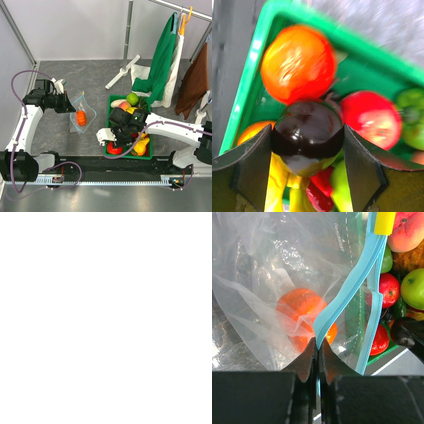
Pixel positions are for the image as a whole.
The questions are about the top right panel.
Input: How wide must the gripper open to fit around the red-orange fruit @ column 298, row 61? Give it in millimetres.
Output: around 70 millimetres
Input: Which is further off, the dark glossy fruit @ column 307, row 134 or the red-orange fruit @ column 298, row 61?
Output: the red-orange fruit
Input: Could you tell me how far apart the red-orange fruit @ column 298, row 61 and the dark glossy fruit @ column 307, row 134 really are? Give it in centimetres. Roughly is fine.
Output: around 7 centimetres
